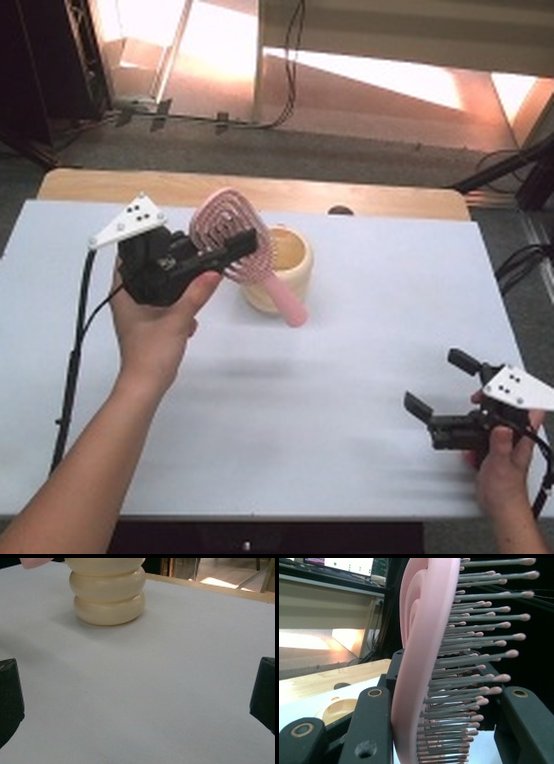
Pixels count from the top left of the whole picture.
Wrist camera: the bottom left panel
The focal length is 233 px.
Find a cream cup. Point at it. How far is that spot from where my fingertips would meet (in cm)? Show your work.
Where the fingertips would meet: at (138, 683), depth ~ 11.2 cm
Cream cup: at (108, 580), depth ~ 27.6 cm
Ahead = object depth - fingertip depth = 27.6 - 11.2 = 16.4 cm
Right of the fingertips ~ -2.3 cm
Down from the fingertips ~ -11.4 cm
Straight-line distance = sqrt(ahead**2 + right**2 + down**2) = sqrt(16.4**2 + (-2.3)**2 + (-11.4)**2) = 20.1 cm
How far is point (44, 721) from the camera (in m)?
0.189
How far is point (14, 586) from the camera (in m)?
0.482
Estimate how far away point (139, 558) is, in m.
0.274
